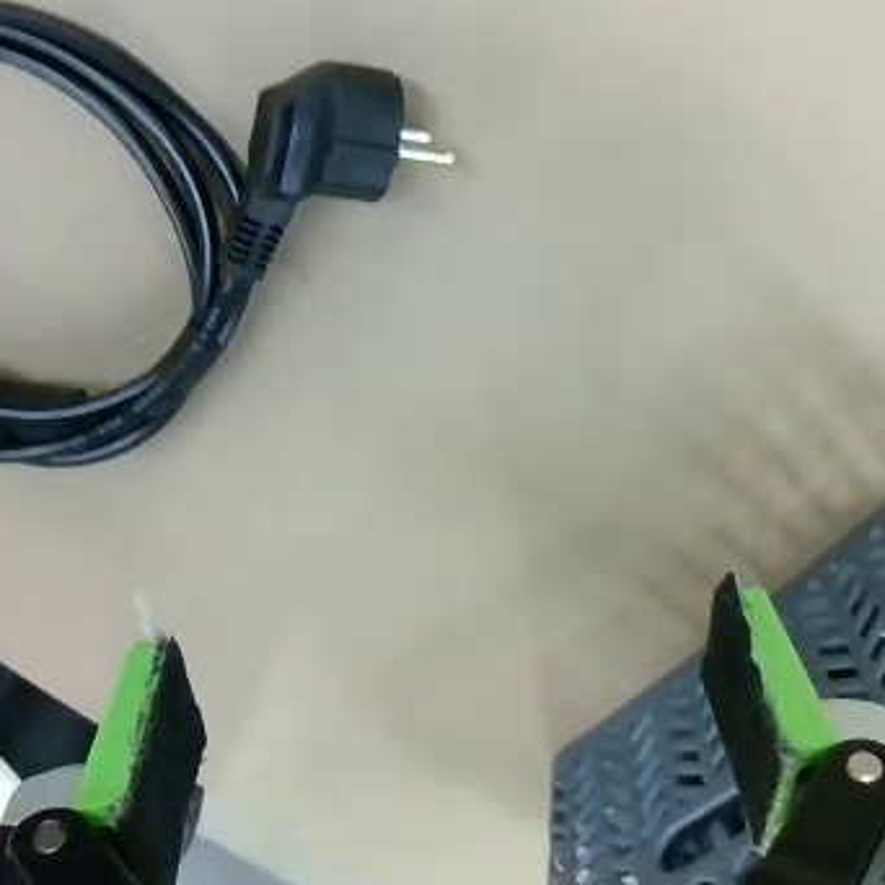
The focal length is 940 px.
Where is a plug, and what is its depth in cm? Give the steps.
Pixel: (329, 135)
Edges: (268, 88), (331, 195)
Size in pixels = √((331 - 268)² + (195 - 88)²) = 124 px
True size ≈ 3.4 cm
Depth = focal length · true size / size in pixels = 940 · 3.4 / 124 = 25.8 cm
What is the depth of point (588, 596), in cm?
33.3
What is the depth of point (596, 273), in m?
0.277
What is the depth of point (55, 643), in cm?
38.0
